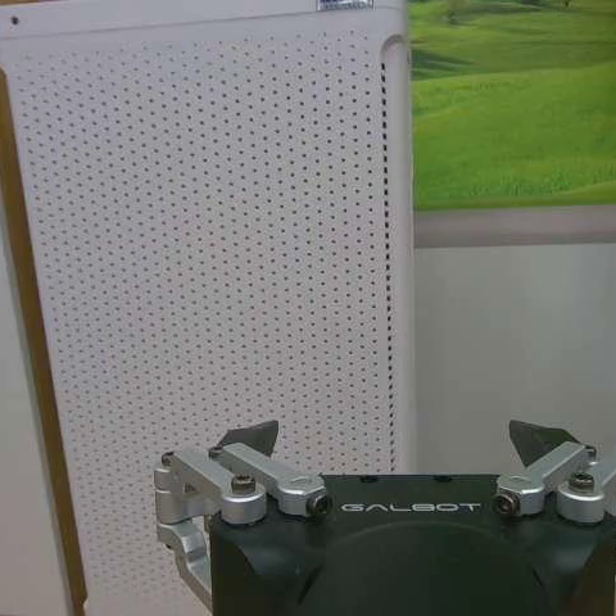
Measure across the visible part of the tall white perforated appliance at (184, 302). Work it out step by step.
Actual size ≈ 54.6 cm
Edges: (44, 314), (413, 284)
Apparent size = √((413 - 44)² + (314 - 284)²) = 370 px
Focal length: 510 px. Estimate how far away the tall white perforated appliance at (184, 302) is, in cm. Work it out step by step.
Distance from the camera = focal length × actual size / apparent size = 510 × 54.6 / 370 = 75.3 cm
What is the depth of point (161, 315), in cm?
72.2
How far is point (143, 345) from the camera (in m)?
0.737
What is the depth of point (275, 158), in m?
0.655
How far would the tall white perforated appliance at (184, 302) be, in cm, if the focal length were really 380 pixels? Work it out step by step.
Distance from the camera = focal length × actual size / apparent size = 380 × 54.6 / 370 = 56.1 cm
